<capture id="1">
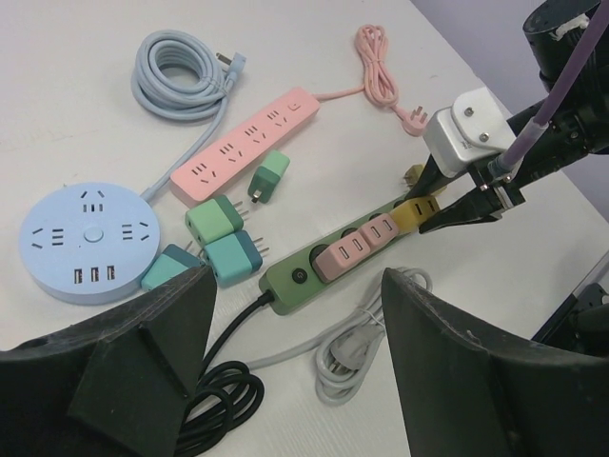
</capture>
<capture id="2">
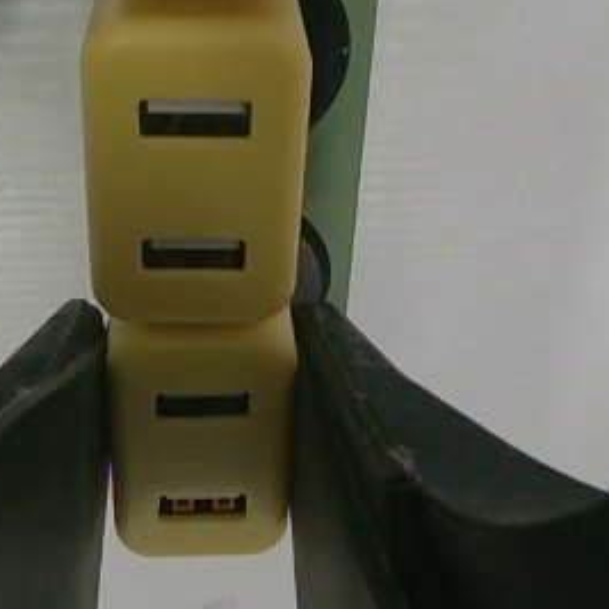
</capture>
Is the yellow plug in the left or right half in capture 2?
left
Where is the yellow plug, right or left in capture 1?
right
